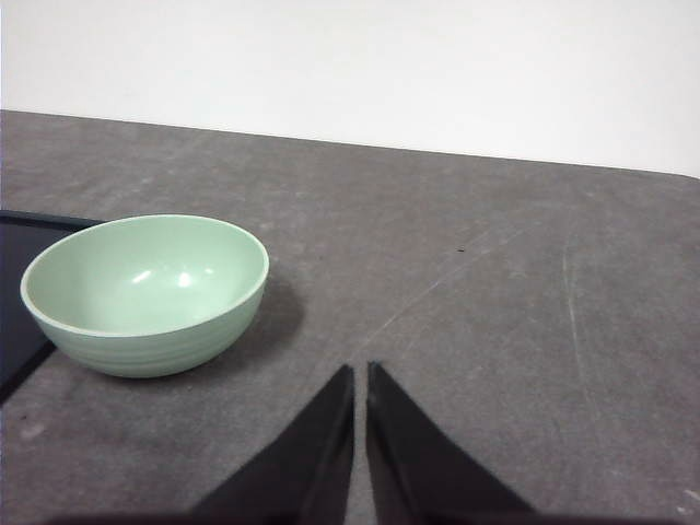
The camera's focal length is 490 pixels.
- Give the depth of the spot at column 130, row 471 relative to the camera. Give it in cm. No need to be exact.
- That's 24cm.
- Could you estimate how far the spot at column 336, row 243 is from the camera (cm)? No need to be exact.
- Maybe 46cm.
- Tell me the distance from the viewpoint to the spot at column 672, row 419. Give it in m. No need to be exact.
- Approximately 0.30m.
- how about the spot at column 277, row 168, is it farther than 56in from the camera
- no
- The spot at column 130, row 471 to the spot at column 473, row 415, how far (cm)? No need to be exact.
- They're about 18cm apart.
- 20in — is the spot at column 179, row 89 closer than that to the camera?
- no
